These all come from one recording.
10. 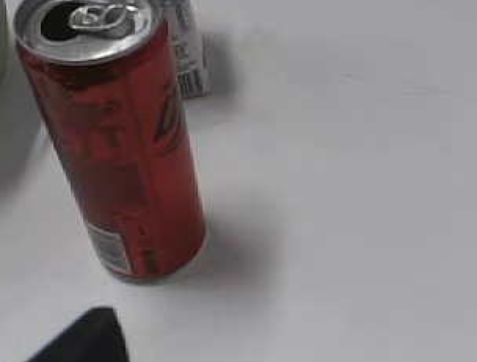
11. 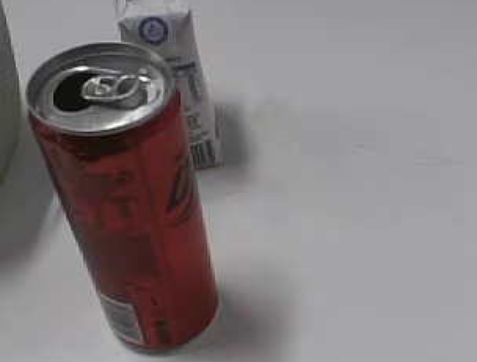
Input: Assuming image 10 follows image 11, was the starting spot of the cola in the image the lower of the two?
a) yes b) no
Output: a)
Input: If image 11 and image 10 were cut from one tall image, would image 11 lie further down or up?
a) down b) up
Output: b)
